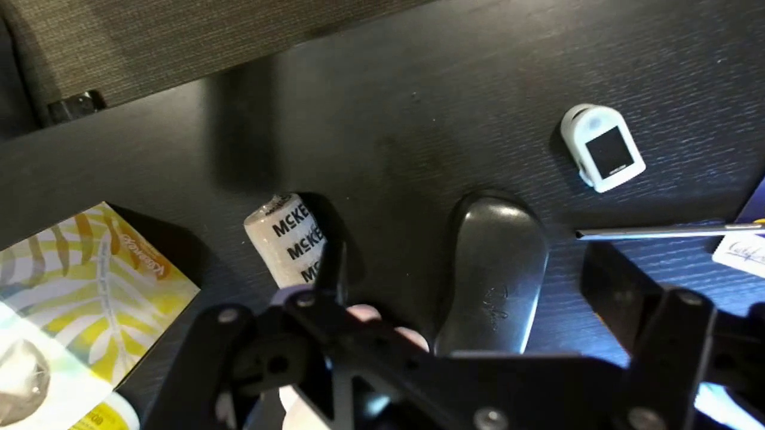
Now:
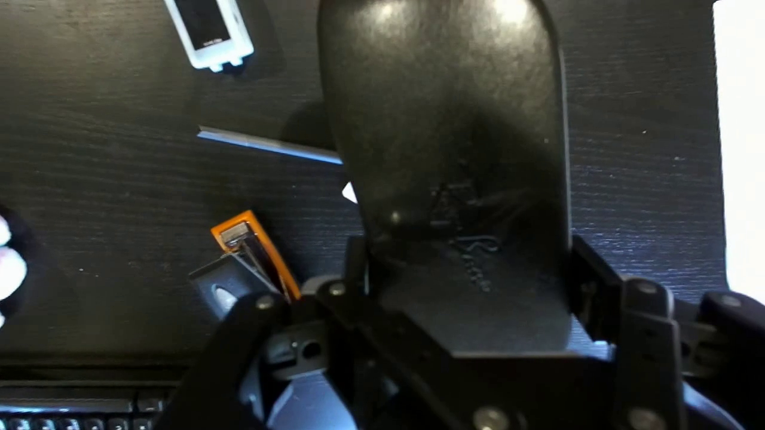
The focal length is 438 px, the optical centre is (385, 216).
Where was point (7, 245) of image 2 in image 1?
hidden
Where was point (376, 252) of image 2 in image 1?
moved
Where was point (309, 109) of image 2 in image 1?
[676, 193]
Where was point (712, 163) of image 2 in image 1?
out of view
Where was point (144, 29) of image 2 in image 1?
[526, 165]
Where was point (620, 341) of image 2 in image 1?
on the gripper
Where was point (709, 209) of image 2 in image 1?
out of view
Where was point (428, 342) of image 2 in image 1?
on the gripper
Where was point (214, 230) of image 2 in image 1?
hidden
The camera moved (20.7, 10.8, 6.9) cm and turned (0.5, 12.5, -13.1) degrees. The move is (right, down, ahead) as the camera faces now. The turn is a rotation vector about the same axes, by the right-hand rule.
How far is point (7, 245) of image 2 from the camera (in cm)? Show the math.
In image 1: hidden, so can't triangulate
Depth by eye ≈ 34.5 cm
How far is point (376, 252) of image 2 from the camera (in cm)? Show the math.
In image 1: it moved, so can't triangulate
Depth by eye ≈ 15.0 cm
